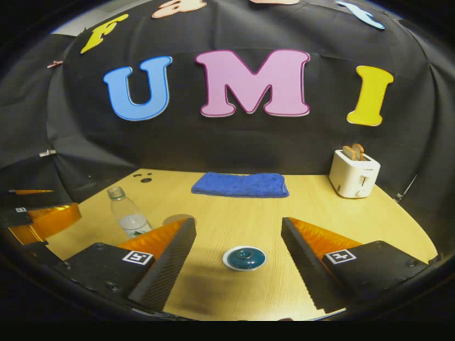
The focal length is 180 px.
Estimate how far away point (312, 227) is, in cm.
12.1
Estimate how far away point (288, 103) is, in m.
0.596
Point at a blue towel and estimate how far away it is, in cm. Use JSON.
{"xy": [260, 185], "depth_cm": 67.0}
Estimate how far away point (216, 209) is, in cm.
55.3
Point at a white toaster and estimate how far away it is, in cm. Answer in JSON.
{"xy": [353, 174], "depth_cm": 53.2}
